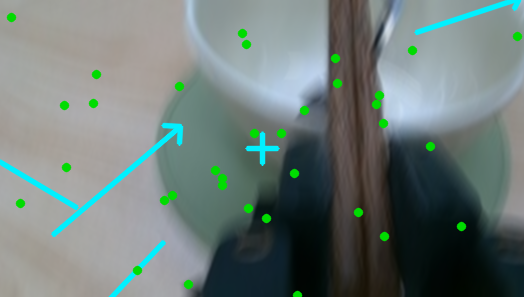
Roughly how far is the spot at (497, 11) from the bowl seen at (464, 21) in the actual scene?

19 millimetres

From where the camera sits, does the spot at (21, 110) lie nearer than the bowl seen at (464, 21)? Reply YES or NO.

NO

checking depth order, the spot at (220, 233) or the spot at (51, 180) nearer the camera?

The spot at (220, 233) is closer.

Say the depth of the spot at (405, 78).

Approximately 210 millimetres.

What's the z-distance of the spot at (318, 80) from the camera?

Depth: 217 millimetres.

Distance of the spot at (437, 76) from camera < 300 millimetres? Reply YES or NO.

YES

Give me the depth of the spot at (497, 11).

Maybe 164 millimetres.

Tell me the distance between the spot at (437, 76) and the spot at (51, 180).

I'd say 174 millimetres.

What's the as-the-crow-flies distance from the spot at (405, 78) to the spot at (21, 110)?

They're about 184 millimetres apart.

